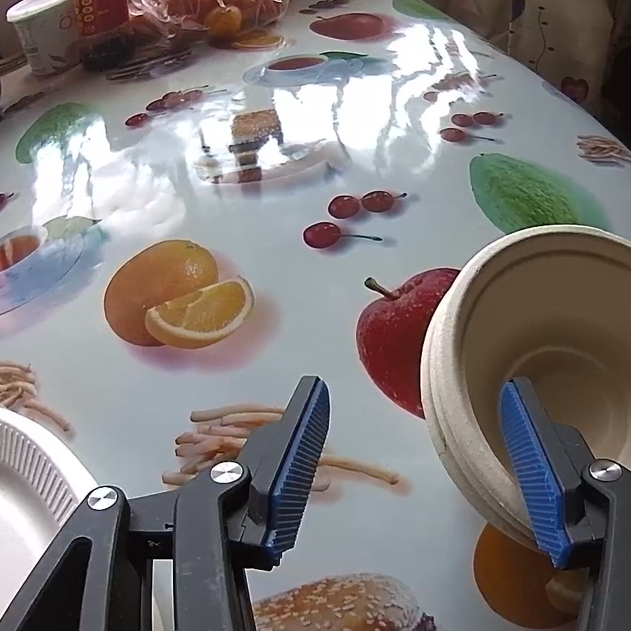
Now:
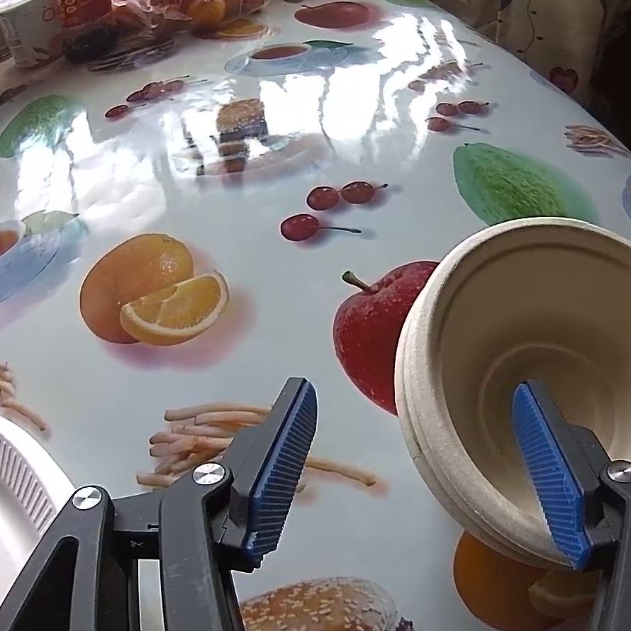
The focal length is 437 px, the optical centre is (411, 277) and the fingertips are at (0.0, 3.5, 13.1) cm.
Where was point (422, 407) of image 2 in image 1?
[448, 404]
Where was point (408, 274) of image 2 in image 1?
[428, 280]
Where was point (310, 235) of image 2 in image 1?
[332, 242]
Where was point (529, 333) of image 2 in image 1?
[547, 337]
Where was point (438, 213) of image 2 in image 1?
[454, 221]
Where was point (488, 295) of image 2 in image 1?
[508, 300]
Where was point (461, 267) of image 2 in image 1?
[482, 273]
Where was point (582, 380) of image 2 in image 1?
[595, 383]
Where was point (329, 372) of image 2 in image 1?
[353, 375]
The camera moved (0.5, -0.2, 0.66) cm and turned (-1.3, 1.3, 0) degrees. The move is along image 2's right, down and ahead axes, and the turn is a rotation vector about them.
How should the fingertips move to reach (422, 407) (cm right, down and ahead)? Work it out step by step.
In image 1: (448, 404)
Lens distortion: small
Without the rotation = (448, 404) rotated by (1.3, -1.3, 0) degrees = (438, 393)
Shift in x = 438 - 422 = 16 px
Pixels from centre = 438 - 411 = 27 px
Depth = (focal length * move right - pixels from centre * move ahead) / shift = (437 * 0.5 - 27 * 0.66) / 16 = (218.5 - 17.82) / 16 = 200.68 / 16 = 12.5 cm
Right of the camera ~ 0.3 cm
Down from the camera ~ 3.9 cm
Offset = (right, down, depth) - fingertips = (0.3, 3.9, 12.5) - (0.0, 3.5, 13.1) = (0.3, 0.4, -0.6) cm
Between the fingers? yes
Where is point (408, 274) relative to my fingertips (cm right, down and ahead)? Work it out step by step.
In image 1: (428, 280)
Lens distortion: small
Without the rotation = (428, 280) rotated by (1.3, -1.3, 0) degrees = (418, 270)
Shift in x = 418 - 408 = 10 px
Pixels from centre = 418 - 411 = 7 px
Depth = (focal length * move right - pixels from centre * move ahead) / shift = (437 * 0.5 - 7 * 0.66) / 10 = (218.5 - 4.62) / 10 = 213.88 / 10 = 21.4 cm
Right of the camera = (x - centre x) * depth / focal length = (408 - 411) * 21.4 / 437 = -0.1 cm
Down from the camera = (y - centre y) * depth / focal length = (274 - 277) * 21.4 / 437 = -0.1 cm
Offset = (right, down, depth) - fingertips = (-0.1, -0.1, 21.4) - (0.0, 3.5, 13.1) = (-0.1, -3.6, 8.3) cm
Between the fingers? no
